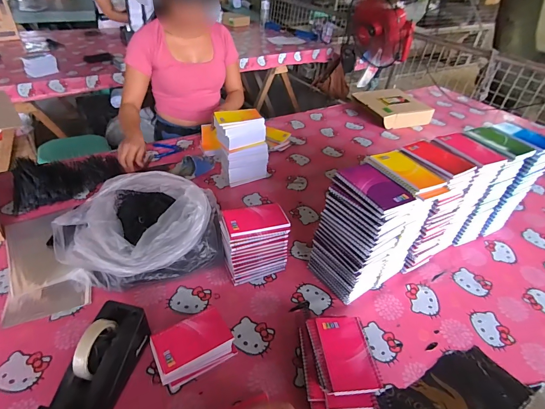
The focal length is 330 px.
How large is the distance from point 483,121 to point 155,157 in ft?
5.44

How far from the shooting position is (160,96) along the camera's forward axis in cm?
125.5

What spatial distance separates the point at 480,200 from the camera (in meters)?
0.83

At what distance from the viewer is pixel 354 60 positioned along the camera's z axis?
263.8 cm

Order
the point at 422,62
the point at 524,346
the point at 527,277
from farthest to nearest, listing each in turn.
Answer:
the point at 422,62 → the point at 527,277 → the point at 524,346

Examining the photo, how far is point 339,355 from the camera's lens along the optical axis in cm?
57.3

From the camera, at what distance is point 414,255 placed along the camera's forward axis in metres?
0.80

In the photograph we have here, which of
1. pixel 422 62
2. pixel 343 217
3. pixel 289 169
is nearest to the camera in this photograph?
pixel 343 217

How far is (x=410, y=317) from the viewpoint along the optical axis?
73.8 centimetres

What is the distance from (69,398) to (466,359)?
0.72 m

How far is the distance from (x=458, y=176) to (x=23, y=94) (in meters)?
2.11

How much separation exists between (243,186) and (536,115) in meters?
1.84

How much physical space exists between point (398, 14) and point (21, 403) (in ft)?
7.44

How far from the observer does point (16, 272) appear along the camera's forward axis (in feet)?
2.42

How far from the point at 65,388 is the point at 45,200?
0.61 meters

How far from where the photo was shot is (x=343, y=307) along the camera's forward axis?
73.5 cm

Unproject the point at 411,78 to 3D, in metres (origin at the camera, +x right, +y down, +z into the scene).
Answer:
(0.974, -0.887, 2.317)

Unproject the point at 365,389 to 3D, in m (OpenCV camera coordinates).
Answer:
(0.150, 0.299, 0.533)

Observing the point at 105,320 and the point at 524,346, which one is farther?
the point at 524,346

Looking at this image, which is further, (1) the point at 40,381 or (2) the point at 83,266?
(2) the point at 83,266

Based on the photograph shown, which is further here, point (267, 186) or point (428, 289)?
point (267, 186)

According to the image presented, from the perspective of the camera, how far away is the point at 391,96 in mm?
1658

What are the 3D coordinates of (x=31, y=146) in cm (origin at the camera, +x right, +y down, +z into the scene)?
(-157.5, -38.0, 207.5)
